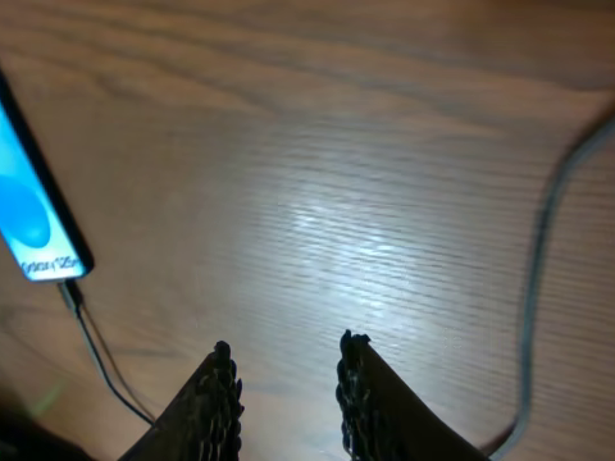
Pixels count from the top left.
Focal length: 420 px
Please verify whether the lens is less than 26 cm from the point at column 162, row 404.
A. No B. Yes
A

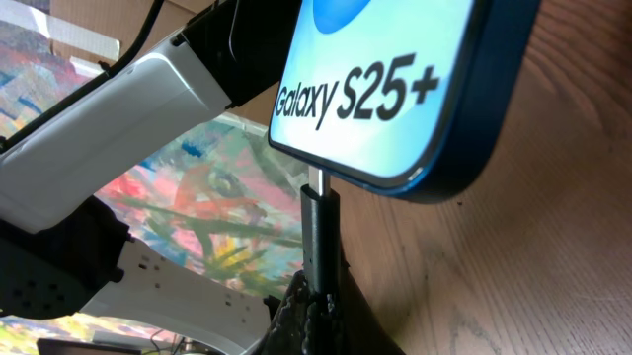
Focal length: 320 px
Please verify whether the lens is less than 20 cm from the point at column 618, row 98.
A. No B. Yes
A

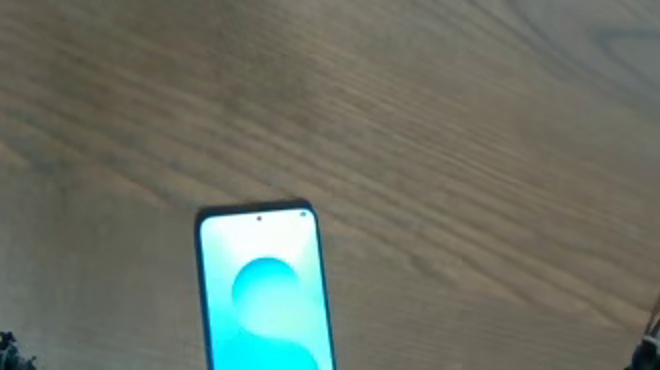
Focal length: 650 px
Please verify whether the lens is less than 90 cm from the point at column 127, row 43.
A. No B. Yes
B

